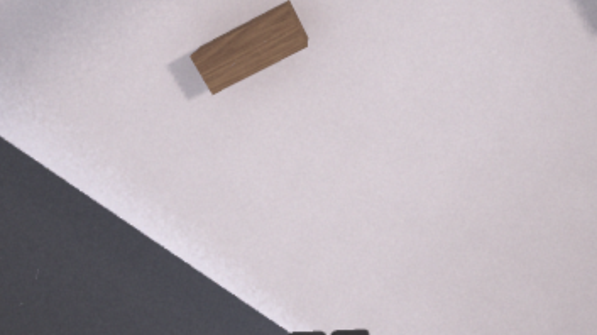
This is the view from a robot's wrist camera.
What's the range from the camera to the block @ x=251, y=48, in cm?
34.5
How far is point x=41, y=12 away from the block @ x=251, y=48, in cm?
13.6
For this image, determine the depth of point x=449, y=244. Give it in cm.
42.6
Work out how far point x=320, y=280 is from the camera's viewpoint. Give it in cm.
44.0
depth from camera for point x=203, y=2
Give it in cm.
37.2
Is the distance from the camera to point x=281, y=31 greater than the distance to point x=450, y=308?
no
